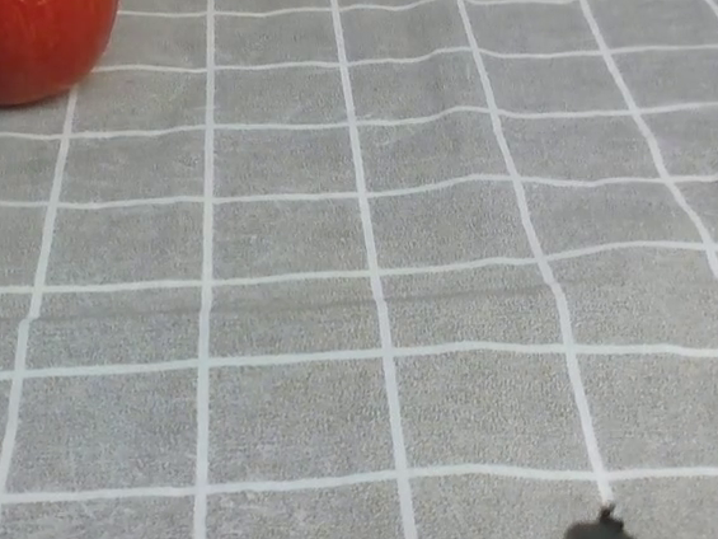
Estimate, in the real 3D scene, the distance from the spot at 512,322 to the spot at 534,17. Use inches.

7 inches

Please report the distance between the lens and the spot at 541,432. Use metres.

0.29 metres

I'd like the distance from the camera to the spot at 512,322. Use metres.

0.32 metres

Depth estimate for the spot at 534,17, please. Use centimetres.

45 centimetres

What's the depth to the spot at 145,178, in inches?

14 inches

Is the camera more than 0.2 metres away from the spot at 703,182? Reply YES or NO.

YES

